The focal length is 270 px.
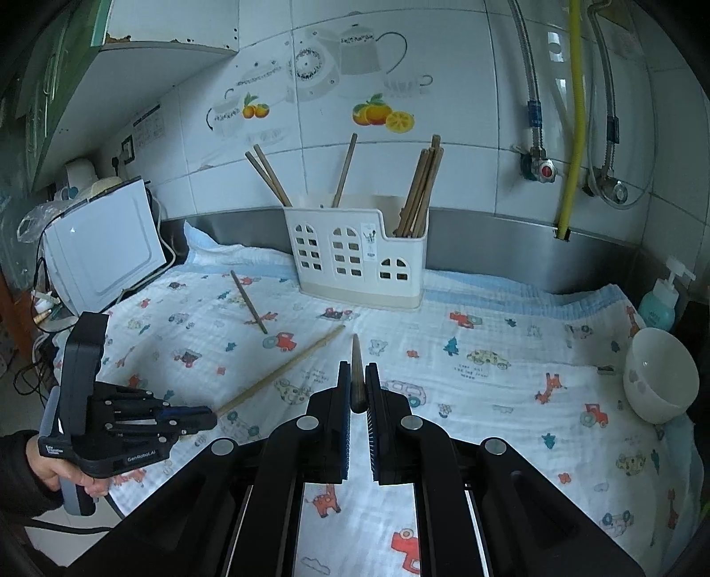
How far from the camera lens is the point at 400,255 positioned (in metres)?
0.33

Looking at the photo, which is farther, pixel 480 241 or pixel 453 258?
pixel 453 258

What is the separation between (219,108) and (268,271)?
373 millimetres

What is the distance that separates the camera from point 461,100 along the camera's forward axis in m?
0.30

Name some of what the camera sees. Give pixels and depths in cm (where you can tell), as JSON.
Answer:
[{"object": "loose dark chopstick", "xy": [249, 302], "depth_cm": 41.3}, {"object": "teal soap bottle", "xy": [661, 306]}, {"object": "white appliance", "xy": [102, 258]}, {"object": "white bowl", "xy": [661, 382]}, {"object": "cloth", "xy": [488, 346], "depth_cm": 29.8}]

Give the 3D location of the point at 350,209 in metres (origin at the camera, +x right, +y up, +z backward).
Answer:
(-0.004, 0.110, -0.312)

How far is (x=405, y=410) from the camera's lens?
0.09 metres

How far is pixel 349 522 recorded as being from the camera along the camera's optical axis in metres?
0.15

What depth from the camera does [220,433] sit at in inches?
8.76

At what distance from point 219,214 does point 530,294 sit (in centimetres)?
64.0

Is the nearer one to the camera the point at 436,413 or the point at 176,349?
the point at 436,413

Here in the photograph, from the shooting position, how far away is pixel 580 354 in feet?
0.84

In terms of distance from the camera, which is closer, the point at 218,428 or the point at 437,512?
the point at 437,512

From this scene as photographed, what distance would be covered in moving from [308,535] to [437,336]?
0.26m

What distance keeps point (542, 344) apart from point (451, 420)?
172mm

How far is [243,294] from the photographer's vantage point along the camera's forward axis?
1.431 feet

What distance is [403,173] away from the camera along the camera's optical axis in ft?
1.32

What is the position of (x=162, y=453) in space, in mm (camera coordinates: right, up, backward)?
(-150, -119, -150)
